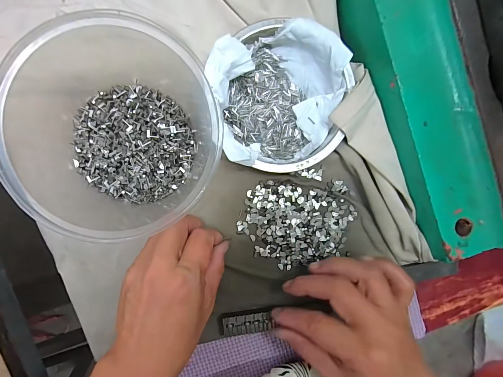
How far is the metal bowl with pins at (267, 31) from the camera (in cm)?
23.0
